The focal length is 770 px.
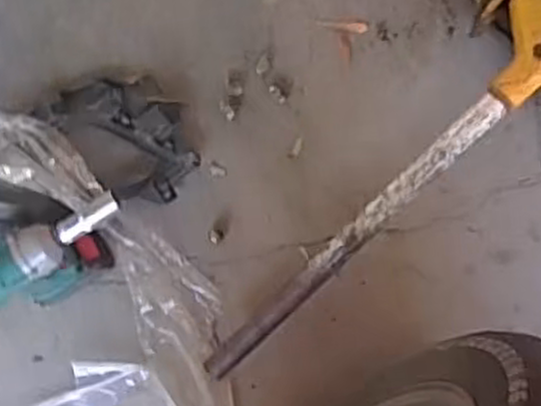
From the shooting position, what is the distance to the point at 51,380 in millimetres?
1120

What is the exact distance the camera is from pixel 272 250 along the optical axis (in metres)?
1.10

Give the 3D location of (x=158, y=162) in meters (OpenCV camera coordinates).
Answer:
(-0.160, -0.057, 1.100)

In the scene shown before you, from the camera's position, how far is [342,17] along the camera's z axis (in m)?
1.12

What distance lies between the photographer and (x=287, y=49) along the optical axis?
1119 millimetres

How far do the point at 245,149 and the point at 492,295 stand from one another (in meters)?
0.40

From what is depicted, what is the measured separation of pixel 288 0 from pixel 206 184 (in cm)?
28.5

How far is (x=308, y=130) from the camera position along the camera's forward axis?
1.11 metres

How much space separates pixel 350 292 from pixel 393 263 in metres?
0.07

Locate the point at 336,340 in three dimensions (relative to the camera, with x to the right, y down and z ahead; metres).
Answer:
(0.095, 0.201, 1.136)

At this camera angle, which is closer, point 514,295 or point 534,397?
point 534,397

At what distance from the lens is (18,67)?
1.14m

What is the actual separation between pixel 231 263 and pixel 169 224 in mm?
105

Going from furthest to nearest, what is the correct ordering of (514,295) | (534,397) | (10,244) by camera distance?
(514,295), (10,244), (534,397)

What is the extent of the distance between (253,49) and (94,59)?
0.770 feet

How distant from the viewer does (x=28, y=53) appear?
1.15 metres

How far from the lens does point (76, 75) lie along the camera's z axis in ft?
3.72

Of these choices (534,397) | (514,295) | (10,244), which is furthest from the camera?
(514,295)

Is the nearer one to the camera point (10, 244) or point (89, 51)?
point (10, 244)

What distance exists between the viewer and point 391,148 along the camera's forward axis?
110.0 centimetres

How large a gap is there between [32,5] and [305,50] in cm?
41.1

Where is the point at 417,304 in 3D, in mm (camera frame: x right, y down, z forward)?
(208, 146, 1125)

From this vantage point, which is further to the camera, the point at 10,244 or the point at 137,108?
the point at 137,108
